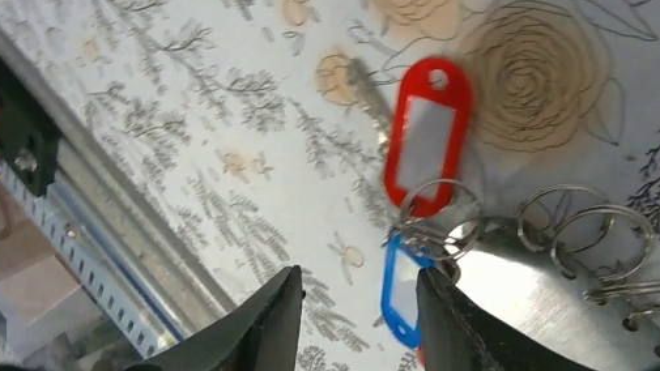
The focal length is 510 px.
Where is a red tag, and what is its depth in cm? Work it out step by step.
Pixel: (434, 80)
Endpoints: (417, 186), (444, 59)
Apparent size = sqrt((444 - 417)**2 + (186 - 59)**2) = 130 px
Physical size ~ 3.9 cm
Distance from the camera = focal length * physical size / apparent size = 510 * 3.9 / 130 = 15.3 cm
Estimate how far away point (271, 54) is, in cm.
17.3
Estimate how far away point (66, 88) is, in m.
0.264
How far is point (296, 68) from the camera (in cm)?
16.9
